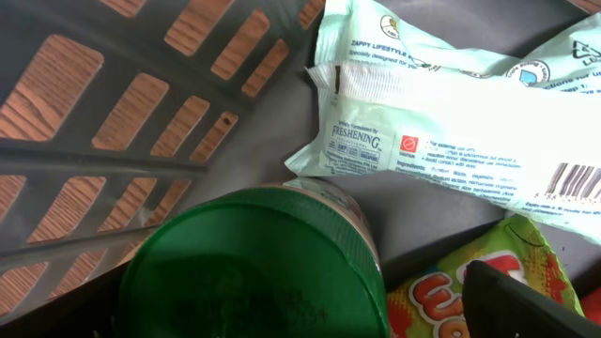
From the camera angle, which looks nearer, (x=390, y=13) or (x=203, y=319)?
(x=203, y=319)

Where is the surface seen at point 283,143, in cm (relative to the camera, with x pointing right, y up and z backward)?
(-0.9, 1.3, -14.7)

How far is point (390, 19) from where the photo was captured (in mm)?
102

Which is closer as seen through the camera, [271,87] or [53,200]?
[53,200]

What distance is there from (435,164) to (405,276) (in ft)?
0.209

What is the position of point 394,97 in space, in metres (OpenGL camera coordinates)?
(0.029, 0.023, -0.096)

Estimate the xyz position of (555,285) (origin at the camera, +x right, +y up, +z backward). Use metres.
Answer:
(0.082, -0.037, -0.098)

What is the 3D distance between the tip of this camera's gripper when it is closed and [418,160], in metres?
0.053

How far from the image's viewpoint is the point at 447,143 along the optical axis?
9.4 cm

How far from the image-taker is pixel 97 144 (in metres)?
0.085

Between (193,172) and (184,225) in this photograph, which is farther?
(193,172)

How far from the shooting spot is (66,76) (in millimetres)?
66

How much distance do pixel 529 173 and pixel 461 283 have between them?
40 mm

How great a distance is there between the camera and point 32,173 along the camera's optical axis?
2.96 inches

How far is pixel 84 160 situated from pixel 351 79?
3.30 inches

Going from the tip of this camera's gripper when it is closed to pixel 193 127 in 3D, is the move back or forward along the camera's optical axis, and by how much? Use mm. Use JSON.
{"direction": "forward", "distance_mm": 18}

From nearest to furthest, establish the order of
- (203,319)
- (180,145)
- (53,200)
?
(203,319)
(53,200)
(180,145)

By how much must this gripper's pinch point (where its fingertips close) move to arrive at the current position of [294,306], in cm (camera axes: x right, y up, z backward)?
(-0.1, 0.6, 3.4)

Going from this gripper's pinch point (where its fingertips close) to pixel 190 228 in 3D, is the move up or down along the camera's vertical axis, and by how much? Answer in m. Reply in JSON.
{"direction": "up", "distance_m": 0.021}

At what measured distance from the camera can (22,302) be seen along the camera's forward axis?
105 mm

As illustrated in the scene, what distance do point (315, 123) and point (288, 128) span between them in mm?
13

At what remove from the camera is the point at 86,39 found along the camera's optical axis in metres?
0.064

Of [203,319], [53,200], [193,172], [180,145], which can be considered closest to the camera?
[203,319]

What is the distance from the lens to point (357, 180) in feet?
0.467

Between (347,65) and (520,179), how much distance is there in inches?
2.56

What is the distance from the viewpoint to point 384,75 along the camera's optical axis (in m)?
0.095

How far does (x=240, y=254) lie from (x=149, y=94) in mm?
56
